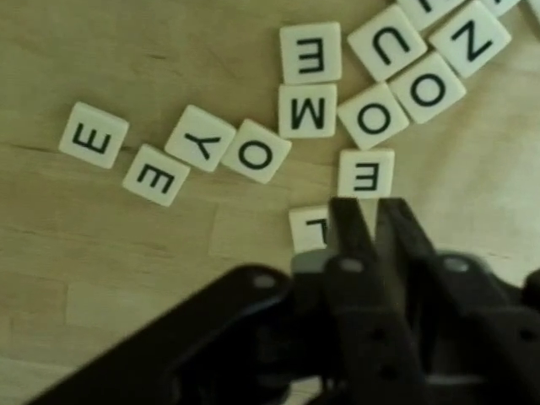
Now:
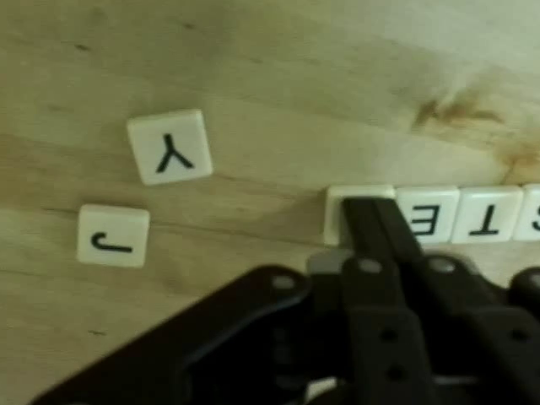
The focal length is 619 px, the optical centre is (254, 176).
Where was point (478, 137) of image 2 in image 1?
hidden
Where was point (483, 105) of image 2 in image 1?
hidden
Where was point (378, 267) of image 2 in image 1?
on the gripper
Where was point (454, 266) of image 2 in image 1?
on the gripper
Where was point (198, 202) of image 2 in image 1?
hidden
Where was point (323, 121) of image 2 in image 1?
hidden
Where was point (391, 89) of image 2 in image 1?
hidden
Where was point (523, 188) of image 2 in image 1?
hidden
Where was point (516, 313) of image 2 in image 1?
on the gripper
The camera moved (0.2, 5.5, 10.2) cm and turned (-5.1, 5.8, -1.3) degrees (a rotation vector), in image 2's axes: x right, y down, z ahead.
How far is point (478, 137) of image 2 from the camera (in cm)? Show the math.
In image 1: hidden, so can't triangulate
Depth ≈ 16.5 cm
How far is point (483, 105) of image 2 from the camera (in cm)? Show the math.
In image 1: hidden, so can't triangulate
Depth ≈ 15.9 cm
